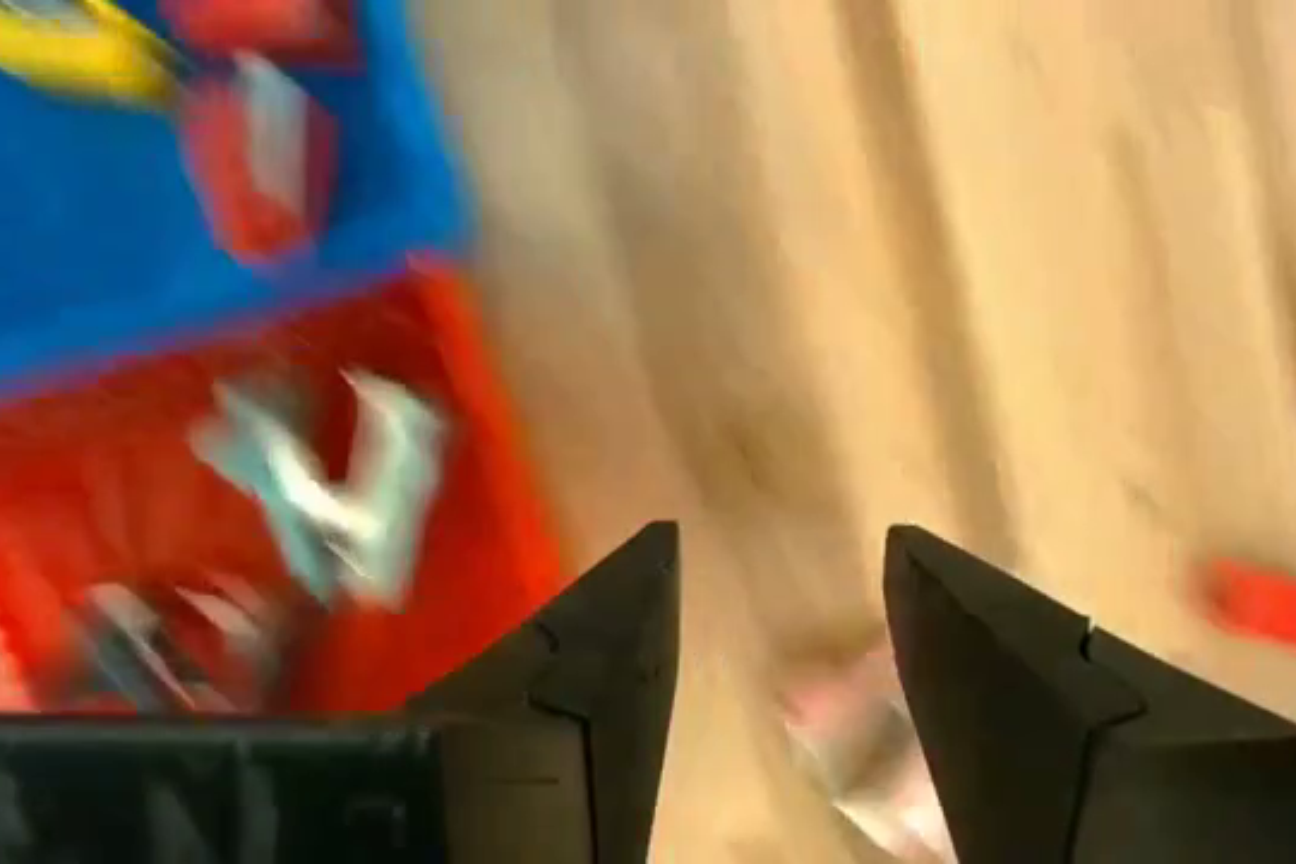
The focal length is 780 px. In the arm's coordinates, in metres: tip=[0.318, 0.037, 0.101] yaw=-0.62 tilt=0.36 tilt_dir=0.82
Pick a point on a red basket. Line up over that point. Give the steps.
Red basket: at (85, 502)
Going straight down, the gripper lands at: (739, 510)
Offset right in the image ≈ -0.165 m
Offset up in the image ≈ 0.004 m
Image right, in the arm's axes = (cos(yaw), sin(yaw)) = (cos(-0.62), sin(-0.62)) = (0.814, -0.581)
Image up, in the arm's axes = (-sin(yaw), cos(yaw)) = (0.581, 0.814)
Move = offset right * image right + offset up * image up = -0.165 * (0.814, -0.581) + 0.004 * (0.581, 0.814) = (-0.132, 0.099) m
Goal = tip + move = (0.318, 0.037) + (-0.132, 0.099) = (0.186, 0.136) m
Length of the move = sqrt((-0.132)^2 + 0.099^2) = 0.165 m
Lined up before moving (within 0.02 m)? 0.165 >= 0.02, so no
